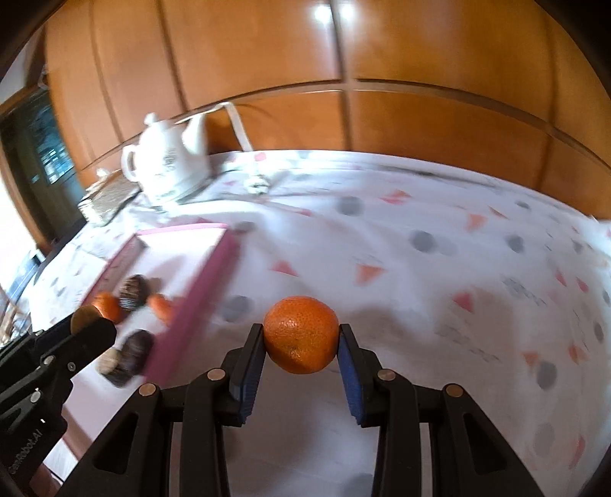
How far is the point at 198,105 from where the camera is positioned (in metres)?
0.409

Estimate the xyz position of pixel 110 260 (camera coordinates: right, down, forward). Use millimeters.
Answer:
(-273, -9, 259)

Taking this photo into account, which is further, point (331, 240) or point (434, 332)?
point (331, 240)

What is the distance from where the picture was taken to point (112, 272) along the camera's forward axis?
260mm

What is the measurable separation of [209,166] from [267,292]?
1.200 ft

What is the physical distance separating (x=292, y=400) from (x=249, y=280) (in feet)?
0.407

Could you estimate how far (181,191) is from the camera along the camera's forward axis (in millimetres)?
393

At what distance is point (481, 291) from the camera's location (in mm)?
182

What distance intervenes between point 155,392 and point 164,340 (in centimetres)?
11.3

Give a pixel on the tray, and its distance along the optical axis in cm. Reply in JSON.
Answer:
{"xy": [190, 306], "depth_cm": 19.3}

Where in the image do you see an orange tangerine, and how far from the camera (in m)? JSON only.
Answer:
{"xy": [301, 335], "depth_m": 0.102}

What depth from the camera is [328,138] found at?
38.6 centimetres

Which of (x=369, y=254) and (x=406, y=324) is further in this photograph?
(x=369, y=254)

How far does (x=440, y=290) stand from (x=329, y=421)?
5.98 inches

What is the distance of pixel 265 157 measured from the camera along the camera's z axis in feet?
1.349

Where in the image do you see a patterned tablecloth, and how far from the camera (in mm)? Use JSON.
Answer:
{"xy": [438, 249], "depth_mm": 228}

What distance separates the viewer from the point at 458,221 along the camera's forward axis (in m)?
0.231

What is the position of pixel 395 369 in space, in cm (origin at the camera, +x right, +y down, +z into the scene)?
(7.0, 7.6, 15.2)

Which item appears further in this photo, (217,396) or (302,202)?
(302,202)

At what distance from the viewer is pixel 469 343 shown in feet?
0.496
